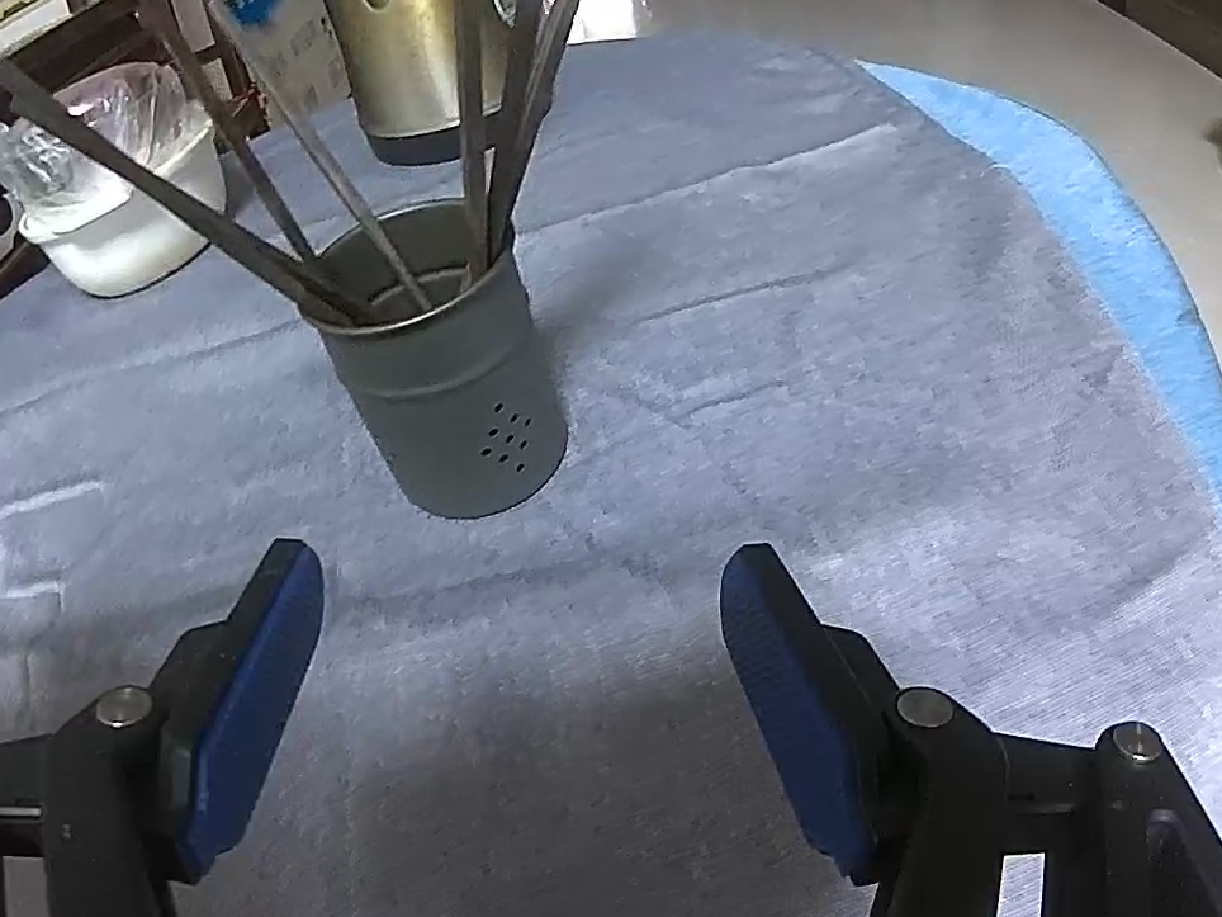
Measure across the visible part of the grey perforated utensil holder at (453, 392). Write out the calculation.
Physical size ≈ 12.5 cm
Edges: (390, 214), (488, 514)
Size in the image = √((488 − 390)² + (514 − 214)²) = 316 px
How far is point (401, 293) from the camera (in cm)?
31.0
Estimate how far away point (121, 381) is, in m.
0.461
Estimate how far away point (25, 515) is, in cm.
38.0
